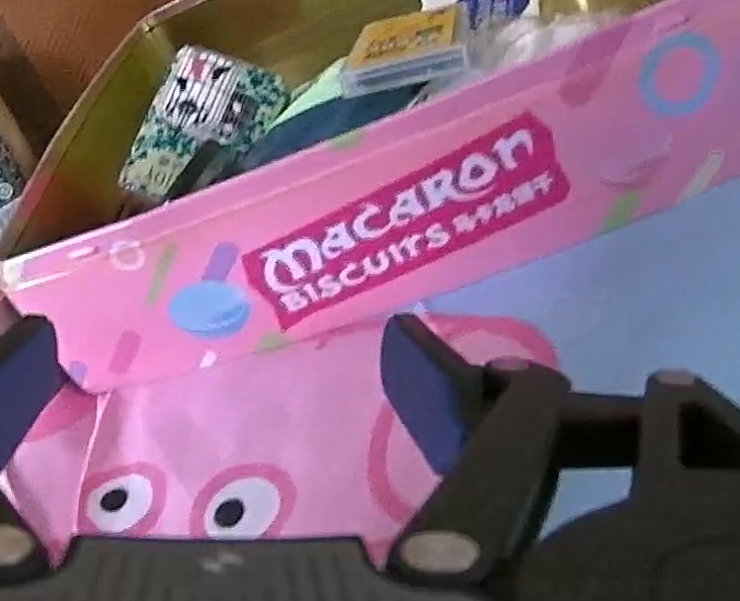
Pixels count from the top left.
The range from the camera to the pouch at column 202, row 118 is three hundred twenty-seven millimetres.
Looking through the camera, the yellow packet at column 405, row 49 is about three hundred thirteen millimetres away.
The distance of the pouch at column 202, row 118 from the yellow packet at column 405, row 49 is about ninety-six millimetres.
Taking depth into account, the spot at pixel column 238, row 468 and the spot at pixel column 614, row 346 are one hundred twenty millimetres apart.
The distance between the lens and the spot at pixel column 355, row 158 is two hundred twenty-six millimetres.
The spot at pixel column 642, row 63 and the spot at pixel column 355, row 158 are ninety-three millimetres apart.
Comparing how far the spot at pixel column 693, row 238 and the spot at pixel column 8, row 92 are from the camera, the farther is the spot at pixel column 8, row 92.
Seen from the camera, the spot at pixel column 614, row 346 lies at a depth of two hundred thirteen millimetres.
